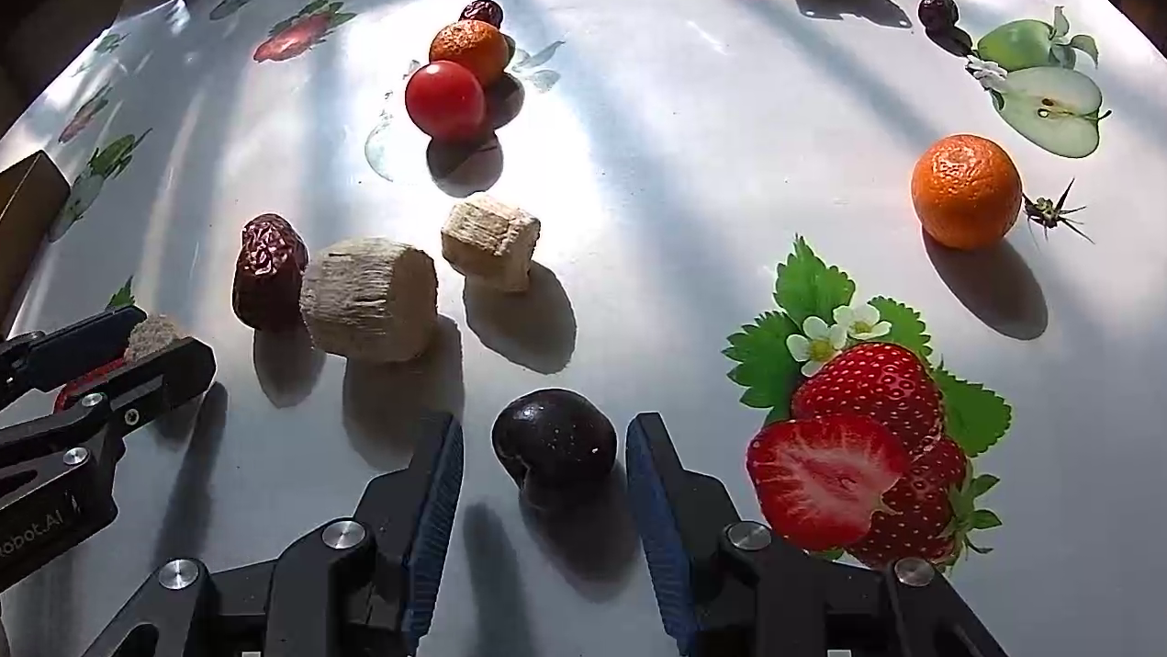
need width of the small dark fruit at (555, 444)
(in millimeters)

The small dark fruit at (555, 444): about 23mm.

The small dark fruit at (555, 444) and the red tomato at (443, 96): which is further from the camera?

Probably the red tomato.

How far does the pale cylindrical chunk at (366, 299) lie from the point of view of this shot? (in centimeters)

13.2cm.

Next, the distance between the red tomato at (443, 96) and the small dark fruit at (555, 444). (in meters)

I get 0.130m.

